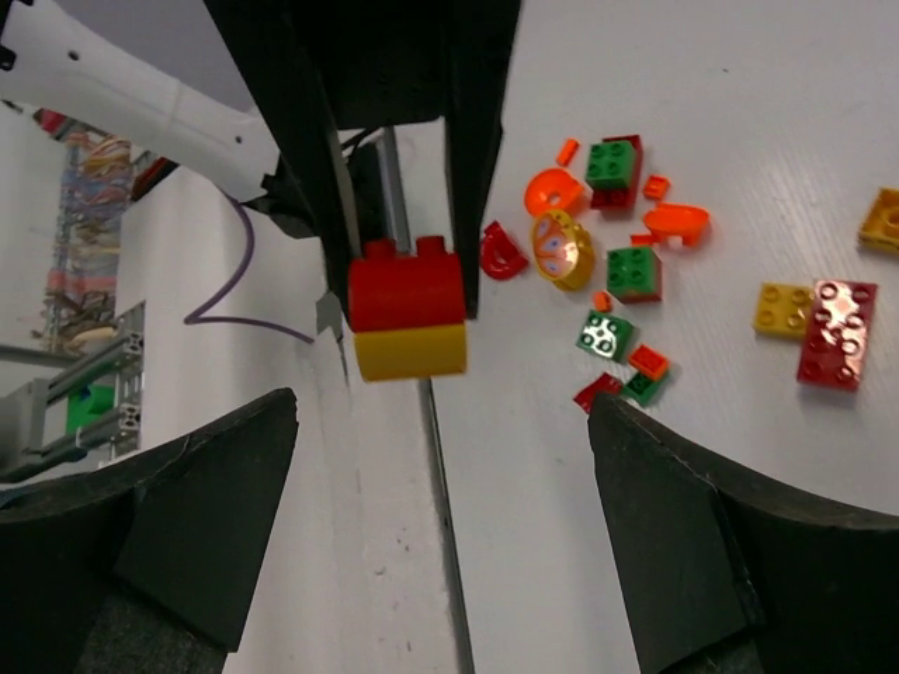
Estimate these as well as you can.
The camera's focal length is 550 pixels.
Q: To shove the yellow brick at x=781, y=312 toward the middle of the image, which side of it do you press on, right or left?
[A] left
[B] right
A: [B] right
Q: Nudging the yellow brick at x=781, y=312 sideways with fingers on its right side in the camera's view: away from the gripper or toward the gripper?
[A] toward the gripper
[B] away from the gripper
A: [A] toward the gripper
